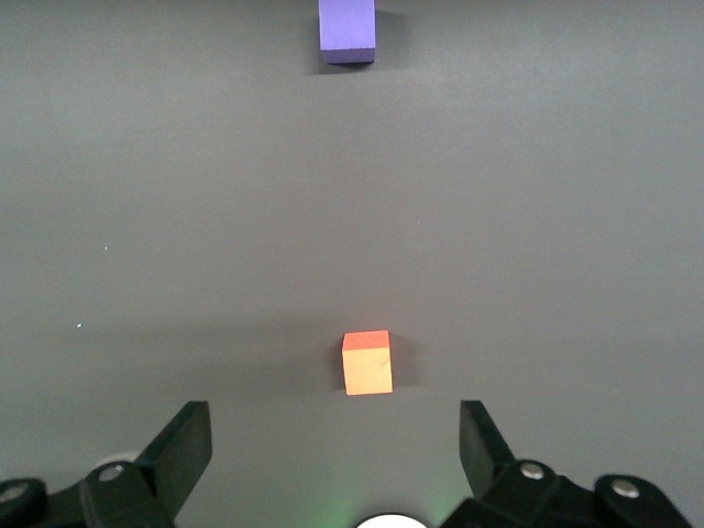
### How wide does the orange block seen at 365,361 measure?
~6 centimeters

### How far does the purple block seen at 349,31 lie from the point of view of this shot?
~47 centimeters

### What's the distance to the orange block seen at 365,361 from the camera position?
~55 centimeters

